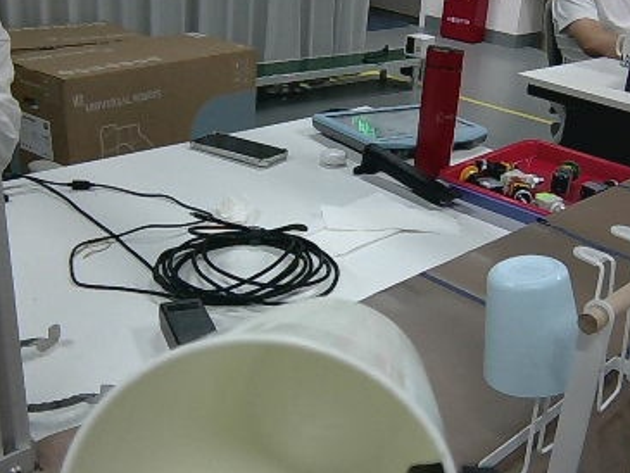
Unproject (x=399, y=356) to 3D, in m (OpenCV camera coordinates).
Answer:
(0.020, 0.029, 0.190)

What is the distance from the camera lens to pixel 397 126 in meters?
1.528

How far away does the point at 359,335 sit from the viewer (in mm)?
187

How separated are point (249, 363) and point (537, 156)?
4.345ft

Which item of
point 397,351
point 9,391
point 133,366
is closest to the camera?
point 397,351

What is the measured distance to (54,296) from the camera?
3.145 feet

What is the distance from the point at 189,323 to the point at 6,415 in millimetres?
322

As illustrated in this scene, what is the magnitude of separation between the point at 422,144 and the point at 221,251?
464 mm

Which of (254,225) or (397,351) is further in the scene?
(254,225)

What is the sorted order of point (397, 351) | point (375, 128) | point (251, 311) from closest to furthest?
point (397, 351) → point (251, 311) → point (375, 128)

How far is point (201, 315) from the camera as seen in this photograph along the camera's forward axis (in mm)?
881

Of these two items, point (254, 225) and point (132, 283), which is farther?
point (254, 225)

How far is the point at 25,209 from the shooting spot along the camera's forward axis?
117.3 cm

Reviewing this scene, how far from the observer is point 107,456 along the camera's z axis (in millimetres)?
182

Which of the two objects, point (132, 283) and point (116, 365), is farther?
point (132, 283)

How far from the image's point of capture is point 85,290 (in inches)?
38.38

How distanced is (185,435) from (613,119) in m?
2.088

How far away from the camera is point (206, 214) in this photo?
1184mm

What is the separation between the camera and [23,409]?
55.4 cm

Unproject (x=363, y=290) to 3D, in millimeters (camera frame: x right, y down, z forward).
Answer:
(61, 69, 1010)

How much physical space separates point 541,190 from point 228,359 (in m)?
1.158

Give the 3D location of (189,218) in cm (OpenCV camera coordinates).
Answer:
(-17.9, -2.6, 117.6)

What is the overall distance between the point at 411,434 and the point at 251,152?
1278mm
